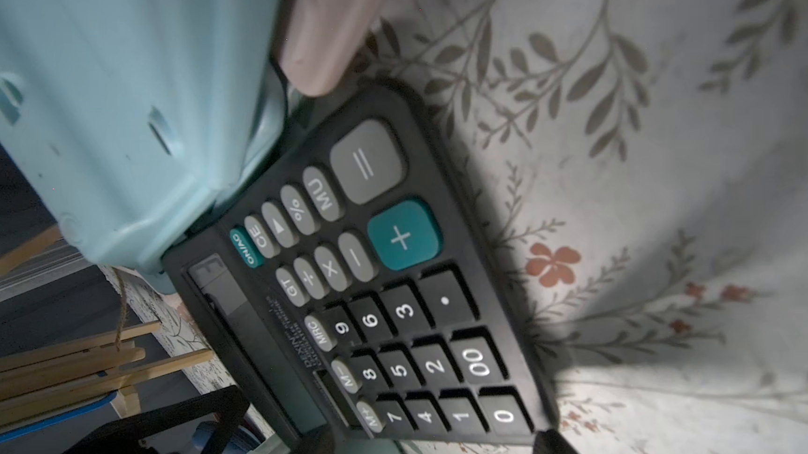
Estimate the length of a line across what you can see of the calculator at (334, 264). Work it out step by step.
Physical span ~ 11.7 cm
Edges: (279, 158), (424, 439)
Apparent span = sqrt((424 - 279)**2 + (439 - 158)**2) = 316 px
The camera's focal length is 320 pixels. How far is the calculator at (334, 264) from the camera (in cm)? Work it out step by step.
Distance from the camera = focal length * physical span / apparent span = 320 * 11.7 / 316 = 11.8 cm
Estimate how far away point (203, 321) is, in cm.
15.3
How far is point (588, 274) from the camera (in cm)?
8.5
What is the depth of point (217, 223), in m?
0.134
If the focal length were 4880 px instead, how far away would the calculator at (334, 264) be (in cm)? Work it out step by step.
Distance from the camera = focal length * physical span / apparent span = 4880 * 11.7 / 316 = 180.7 cm
